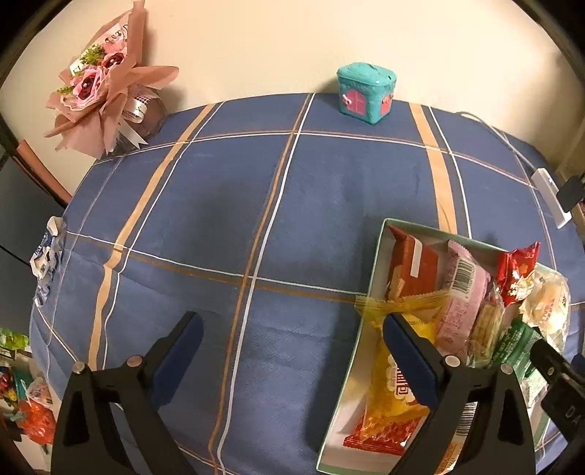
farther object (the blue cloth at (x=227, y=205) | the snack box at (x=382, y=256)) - the blue cloth
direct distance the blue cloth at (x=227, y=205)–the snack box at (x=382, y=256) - 19 cm
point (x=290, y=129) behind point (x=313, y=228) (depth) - 8 cm
